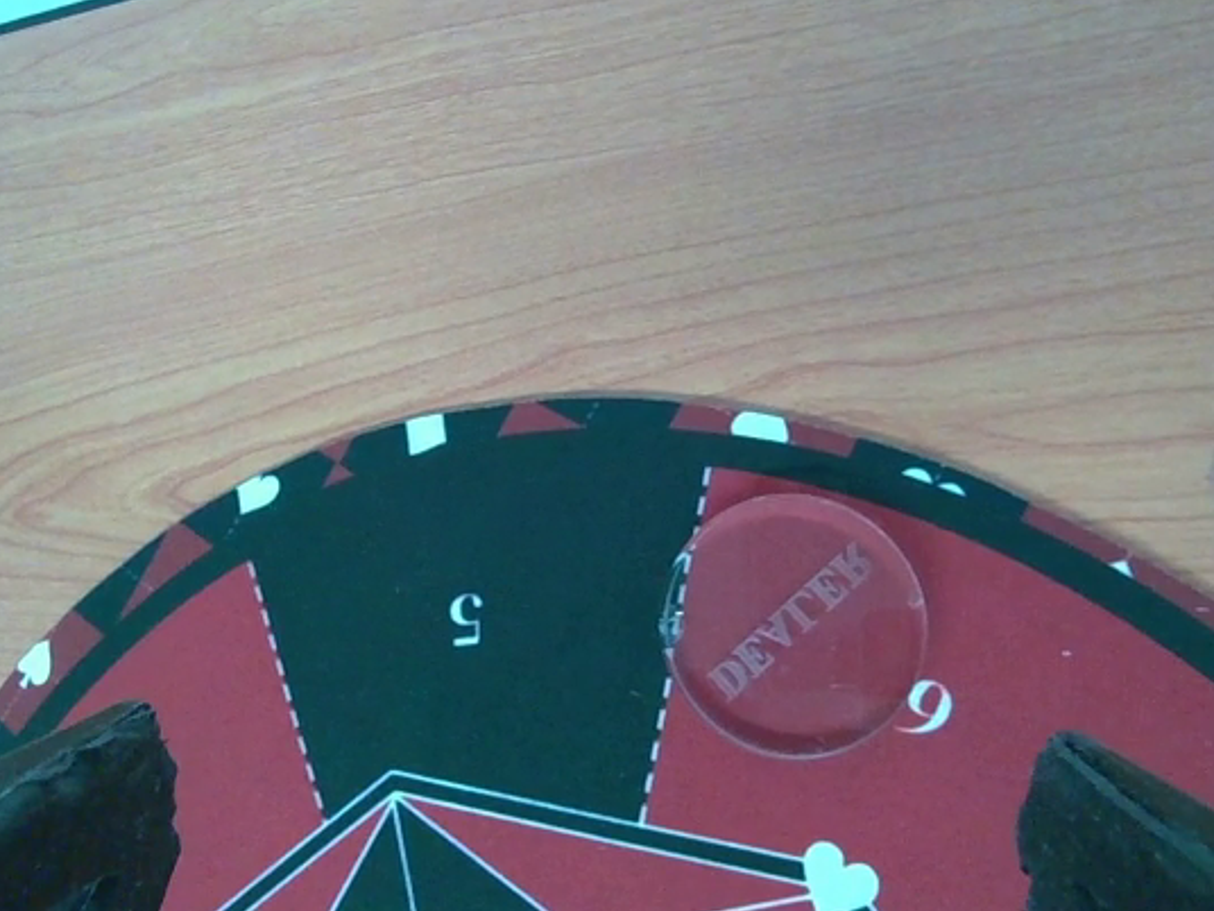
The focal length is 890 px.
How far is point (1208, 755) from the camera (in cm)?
18.0
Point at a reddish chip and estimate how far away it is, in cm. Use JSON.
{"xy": [798, 649], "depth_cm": 20.5}
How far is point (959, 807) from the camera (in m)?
0.192
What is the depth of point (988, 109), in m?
0.225
